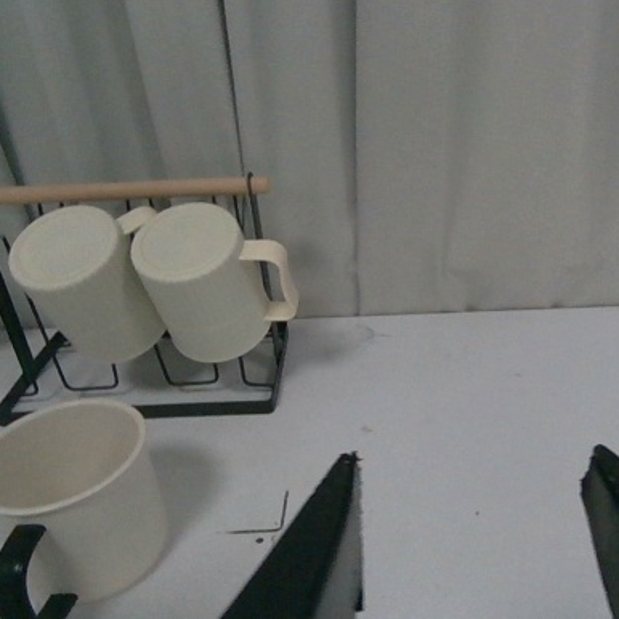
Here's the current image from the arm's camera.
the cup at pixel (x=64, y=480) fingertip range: 15.2 inches
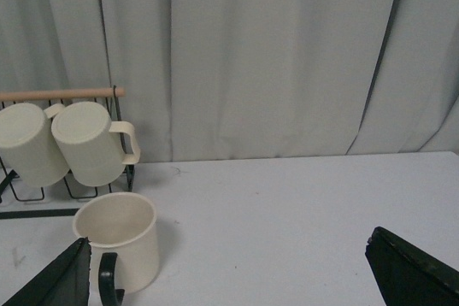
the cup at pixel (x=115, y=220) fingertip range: 14.1 inches
